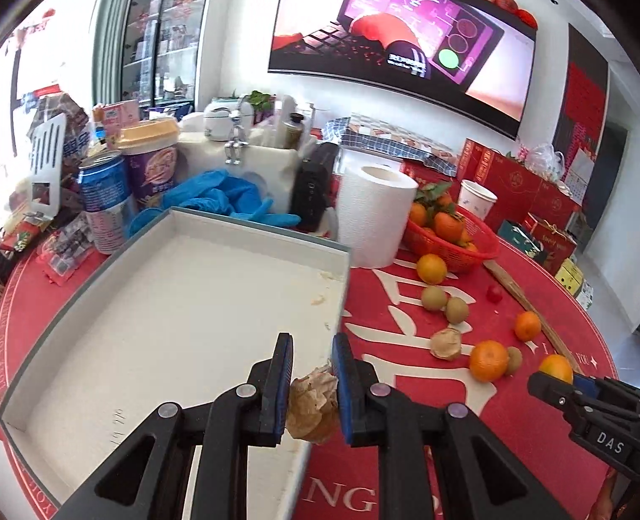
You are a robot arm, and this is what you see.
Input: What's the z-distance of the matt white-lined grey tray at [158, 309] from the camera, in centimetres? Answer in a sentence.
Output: Measured from the camera, the matt white-lined grey tray at [158, 309] is 18.7 centimetres away.
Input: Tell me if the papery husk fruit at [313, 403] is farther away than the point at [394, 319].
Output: No.
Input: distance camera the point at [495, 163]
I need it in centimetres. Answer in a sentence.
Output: The z-distance from the camera to the point at [495, 163] is 110.1 centimetres.
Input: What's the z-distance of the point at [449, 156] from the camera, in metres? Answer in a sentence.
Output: The point at [449, 156] sits 1.398 metres from the camera.
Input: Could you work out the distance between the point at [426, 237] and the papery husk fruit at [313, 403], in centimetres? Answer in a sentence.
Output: The straight-line distance between the point at [426, 237] and the papery husk fruit at [313, 403] is 23.0 centimetres.
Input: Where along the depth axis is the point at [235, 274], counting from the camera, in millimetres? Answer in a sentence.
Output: The point at [235, 274] lies at roughly 239 millimetres from the camera.
